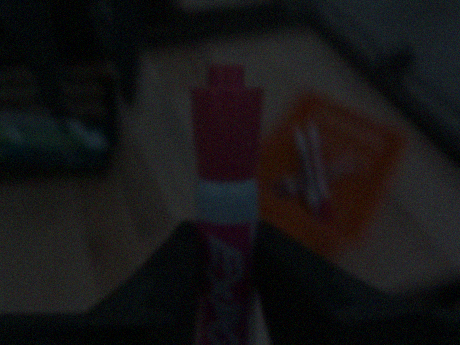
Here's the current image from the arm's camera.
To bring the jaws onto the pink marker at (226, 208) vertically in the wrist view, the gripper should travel 15 millimeters up.
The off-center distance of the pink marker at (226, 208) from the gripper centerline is 2 millimeters to the left.
